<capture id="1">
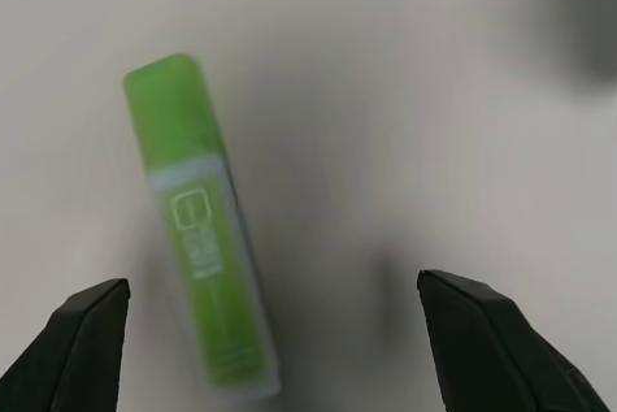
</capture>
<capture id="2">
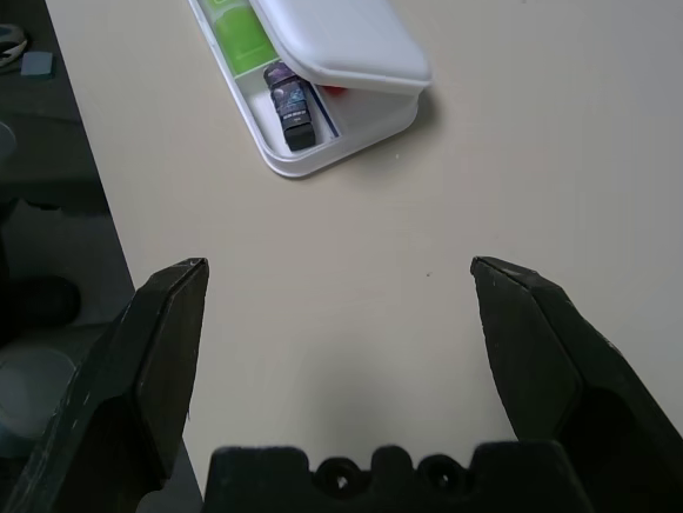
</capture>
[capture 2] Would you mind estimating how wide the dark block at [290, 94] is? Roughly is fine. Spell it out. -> Seventeen millimetres
